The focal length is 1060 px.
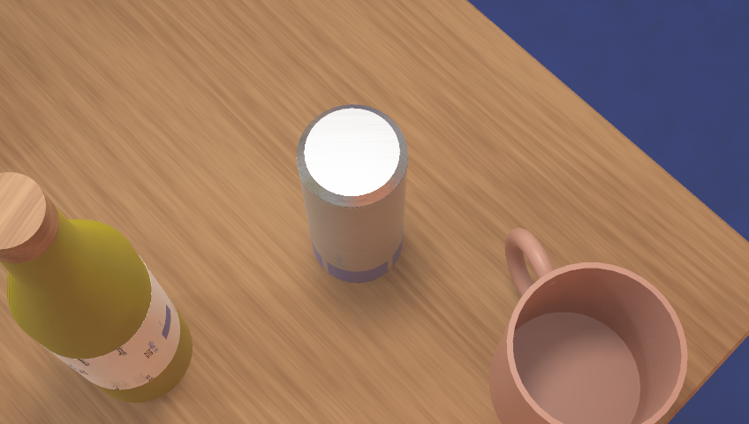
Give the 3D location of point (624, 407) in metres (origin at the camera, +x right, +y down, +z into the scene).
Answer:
(0.138, 0.108, 0.586)

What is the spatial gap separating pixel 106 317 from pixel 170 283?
0.522 feet

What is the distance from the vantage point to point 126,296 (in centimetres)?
46.3

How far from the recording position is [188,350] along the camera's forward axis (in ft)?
1.939

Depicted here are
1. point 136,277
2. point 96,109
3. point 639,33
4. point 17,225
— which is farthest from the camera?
point 639,33

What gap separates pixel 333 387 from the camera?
0.594m

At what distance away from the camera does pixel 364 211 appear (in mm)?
500

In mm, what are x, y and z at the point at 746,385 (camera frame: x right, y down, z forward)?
(473, 220, 1343)

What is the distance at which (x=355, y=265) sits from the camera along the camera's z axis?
0.579 metres

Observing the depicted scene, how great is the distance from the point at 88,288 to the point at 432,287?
0.231 m

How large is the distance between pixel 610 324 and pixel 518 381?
11.2 centimetres

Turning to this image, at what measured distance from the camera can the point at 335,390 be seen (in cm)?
59.4

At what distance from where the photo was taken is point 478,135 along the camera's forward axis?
2.123 ft

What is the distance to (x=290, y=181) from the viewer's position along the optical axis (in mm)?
637

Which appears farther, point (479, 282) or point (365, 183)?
point (479, 282)

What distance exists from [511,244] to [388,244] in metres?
0.066

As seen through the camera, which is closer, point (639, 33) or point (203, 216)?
point (203, 216)
